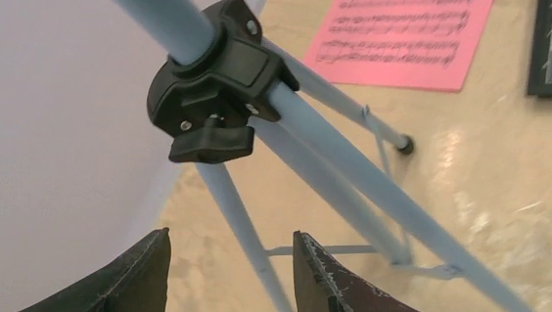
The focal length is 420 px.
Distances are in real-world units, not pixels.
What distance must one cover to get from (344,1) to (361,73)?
13.9cm

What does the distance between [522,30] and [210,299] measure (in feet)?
1.45

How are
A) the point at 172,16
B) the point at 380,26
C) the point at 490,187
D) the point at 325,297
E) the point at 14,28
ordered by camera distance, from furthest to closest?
1. the point at 380,26
2. the point at 14,28
3. the point at 490,187
4. the point at 172,16
5. the point at 325,297

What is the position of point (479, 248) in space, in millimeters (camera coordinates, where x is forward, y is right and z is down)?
(369, 175, 81)

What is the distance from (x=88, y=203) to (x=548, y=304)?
19.96 inches

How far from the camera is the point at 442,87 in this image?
0.46 metres

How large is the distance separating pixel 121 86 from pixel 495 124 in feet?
1.46

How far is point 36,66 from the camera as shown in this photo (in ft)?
1.53

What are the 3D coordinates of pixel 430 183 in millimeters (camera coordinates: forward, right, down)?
(419, 150, 27)

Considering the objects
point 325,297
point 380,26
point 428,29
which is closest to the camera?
point 325,297

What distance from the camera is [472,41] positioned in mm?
468

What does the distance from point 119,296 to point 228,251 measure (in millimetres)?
420

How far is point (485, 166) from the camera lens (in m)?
0.40

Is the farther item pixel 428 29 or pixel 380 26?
pixel 380 26

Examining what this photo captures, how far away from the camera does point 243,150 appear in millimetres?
150

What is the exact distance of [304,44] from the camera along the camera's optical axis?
60.0cm

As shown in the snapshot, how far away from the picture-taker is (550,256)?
0.34 m

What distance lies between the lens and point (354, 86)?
521 millimetres

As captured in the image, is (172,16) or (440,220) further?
(440,220)

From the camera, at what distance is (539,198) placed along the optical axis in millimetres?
366

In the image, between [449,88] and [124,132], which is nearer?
[449,88]

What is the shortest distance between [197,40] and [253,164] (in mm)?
398

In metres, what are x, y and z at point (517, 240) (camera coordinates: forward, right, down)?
(0.359, 0.202, 0.071)
